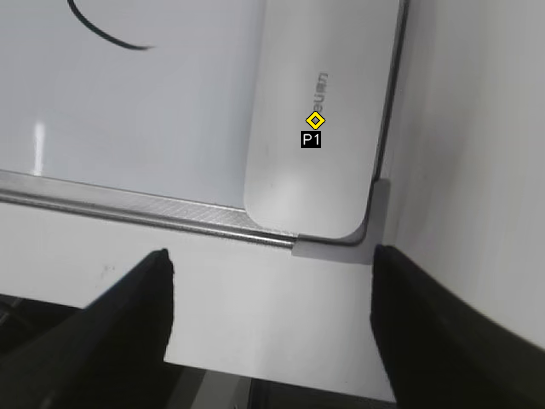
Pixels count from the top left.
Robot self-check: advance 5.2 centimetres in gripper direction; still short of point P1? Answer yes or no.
yes
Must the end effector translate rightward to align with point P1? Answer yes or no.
yes
